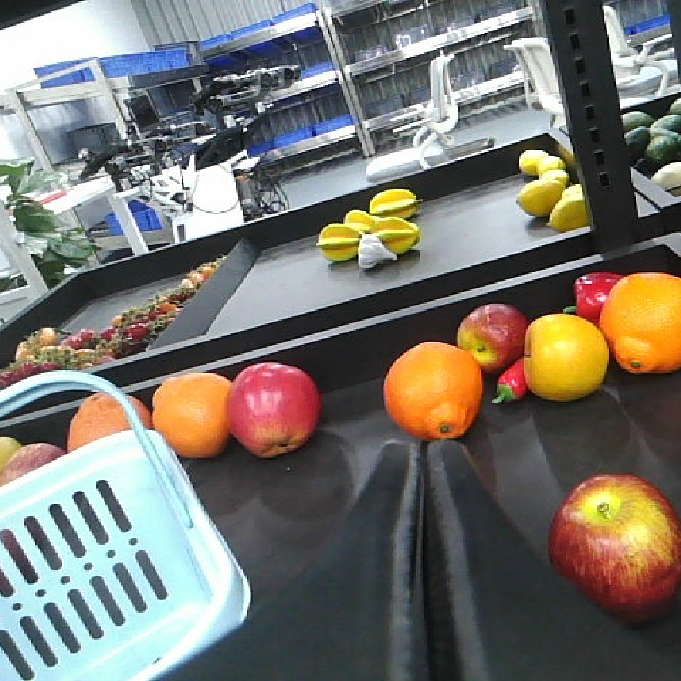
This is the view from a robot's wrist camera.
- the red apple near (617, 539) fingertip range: 31 cm.
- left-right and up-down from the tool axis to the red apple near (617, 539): 11 cm to the right; 18 cm down.
